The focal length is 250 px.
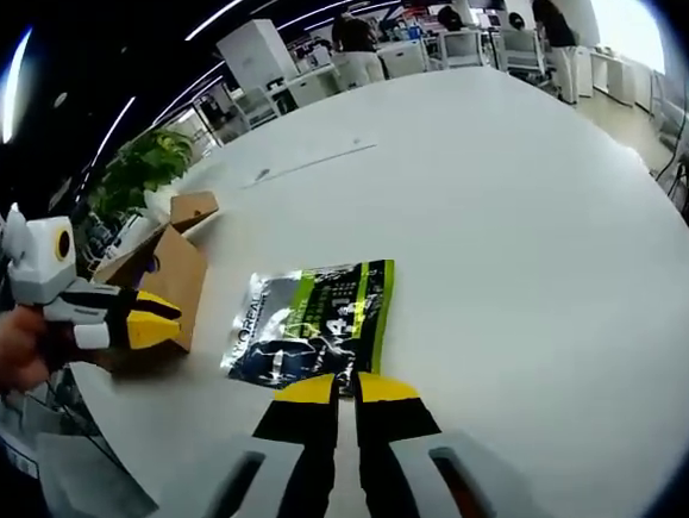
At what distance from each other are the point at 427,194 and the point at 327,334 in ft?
0.603

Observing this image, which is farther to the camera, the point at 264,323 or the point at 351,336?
the point at 264,323

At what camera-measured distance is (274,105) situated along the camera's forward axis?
2.683 meters

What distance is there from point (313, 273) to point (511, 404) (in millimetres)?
208

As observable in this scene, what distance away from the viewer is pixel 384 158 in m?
0.347

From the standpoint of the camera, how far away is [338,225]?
286mm

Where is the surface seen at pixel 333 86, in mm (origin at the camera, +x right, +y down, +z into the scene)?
(-138, -2225, 2679)

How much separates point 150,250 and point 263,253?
0.655 feet

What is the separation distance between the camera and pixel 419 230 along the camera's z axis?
0.773 ft

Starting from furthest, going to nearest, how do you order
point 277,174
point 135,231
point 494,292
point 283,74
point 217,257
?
point 283,74 > point 135,231 > point 277,174 > point 217,257 > point 494,292

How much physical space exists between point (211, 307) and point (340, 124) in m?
0.478

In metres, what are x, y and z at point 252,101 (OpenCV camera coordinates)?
(-1.177, -2.034, 2.623)

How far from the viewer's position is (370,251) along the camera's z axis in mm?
241

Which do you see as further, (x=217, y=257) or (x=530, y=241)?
(x=217, y=257)

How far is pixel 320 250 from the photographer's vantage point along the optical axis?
0.882ft

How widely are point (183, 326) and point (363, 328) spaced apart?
0.731 feet

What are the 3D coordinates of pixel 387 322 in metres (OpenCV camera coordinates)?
(0.033, 0.049, 0.188)

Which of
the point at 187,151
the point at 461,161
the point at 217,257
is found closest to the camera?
the point at 461,161

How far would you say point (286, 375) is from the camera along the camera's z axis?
7.24 inches

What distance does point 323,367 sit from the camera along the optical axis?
0.177m

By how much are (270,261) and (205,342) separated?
12.6cm

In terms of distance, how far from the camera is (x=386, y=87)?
662 millimetres

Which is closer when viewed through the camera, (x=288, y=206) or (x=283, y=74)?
(x=288, y=206)
